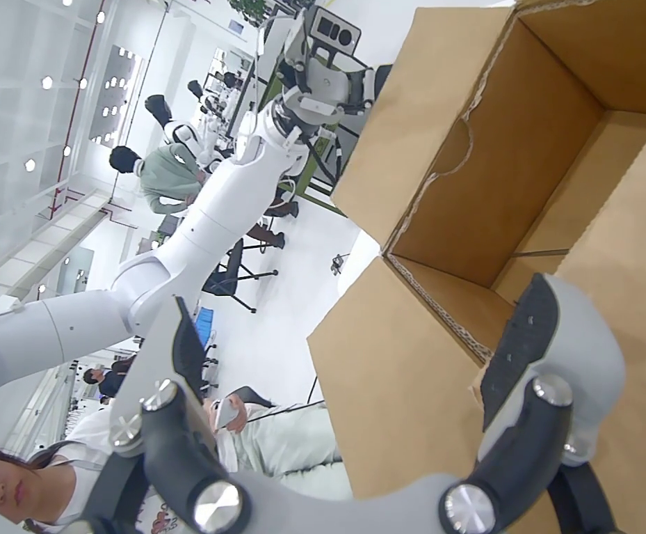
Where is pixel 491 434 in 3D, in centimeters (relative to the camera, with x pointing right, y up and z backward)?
(4.0, -4.0, -7.2)

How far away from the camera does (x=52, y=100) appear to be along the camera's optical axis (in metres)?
5.459

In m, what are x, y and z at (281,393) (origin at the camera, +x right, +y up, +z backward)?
(-0.294, -0.847, -2.247)

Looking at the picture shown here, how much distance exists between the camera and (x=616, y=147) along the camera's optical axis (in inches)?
10.80

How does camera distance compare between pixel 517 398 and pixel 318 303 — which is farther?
pixel 318 303

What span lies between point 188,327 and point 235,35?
705.1 cm

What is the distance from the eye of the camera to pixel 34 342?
1.348 ft

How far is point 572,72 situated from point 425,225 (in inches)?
7.47

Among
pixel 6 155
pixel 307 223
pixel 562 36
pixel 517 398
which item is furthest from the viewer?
pixel 6 155

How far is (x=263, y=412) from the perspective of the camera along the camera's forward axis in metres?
0.957

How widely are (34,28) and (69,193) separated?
243.5 centimetres

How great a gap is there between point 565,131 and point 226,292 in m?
3.142

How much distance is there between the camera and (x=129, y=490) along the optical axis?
0.070 meters

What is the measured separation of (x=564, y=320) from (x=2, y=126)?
22.469 feet

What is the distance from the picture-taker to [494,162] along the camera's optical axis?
0.952ft

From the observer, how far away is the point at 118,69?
18.696 feet

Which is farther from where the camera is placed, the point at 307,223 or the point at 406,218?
the point at 307,223

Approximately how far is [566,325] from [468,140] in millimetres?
248

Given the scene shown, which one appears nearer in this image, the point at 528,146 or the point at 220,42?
the point at 528,146

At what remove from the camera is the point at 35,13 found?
4.657 meters

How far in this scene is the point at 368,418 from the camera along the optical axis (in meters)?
0.238

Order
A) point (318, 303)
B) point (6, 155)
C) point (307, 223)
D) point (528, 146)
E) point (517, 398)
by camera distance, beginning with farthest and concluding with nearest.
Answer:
point (6, 155)
point (307, 223)
point (318, 303)
point (528, 146)
point (517, 398)

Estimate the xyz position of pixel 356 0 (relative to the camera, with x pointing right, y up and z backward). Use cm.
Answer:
(31.9, 269.9, -327.6)
